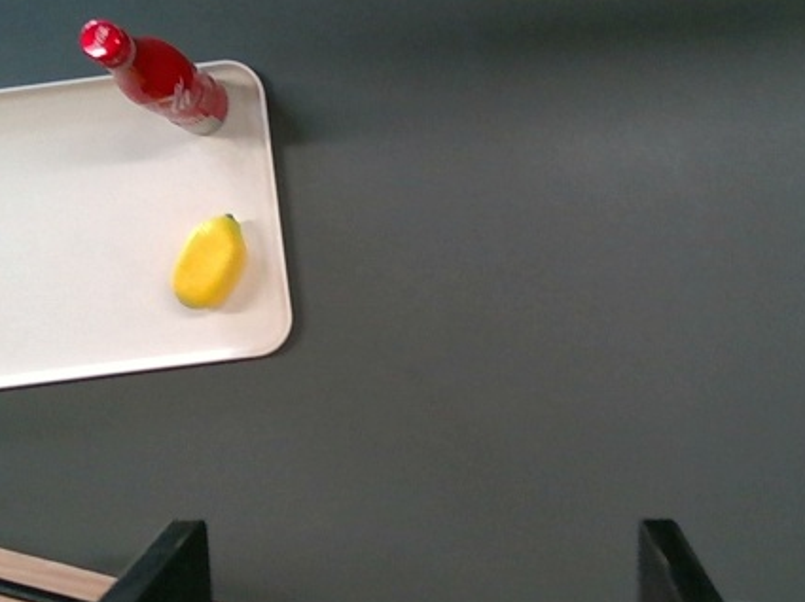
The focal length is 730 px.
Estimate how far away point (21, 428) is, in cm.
65.0
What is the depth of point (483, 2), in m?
0.667
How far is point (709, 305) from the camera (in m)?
0.664
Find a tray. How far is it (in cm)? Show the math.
Position in the image: (17, 247)
Endpoints: (51, 84), (86, 377)
Size in pixels = sqrt((86 - 51)^2 + (377 - 84)^2) = 295 px
Real size: about 26.7 cm
Distance from the camera = focal length * real size / size in pixels = 730 * 26.7 / 295 = 66.1 cm
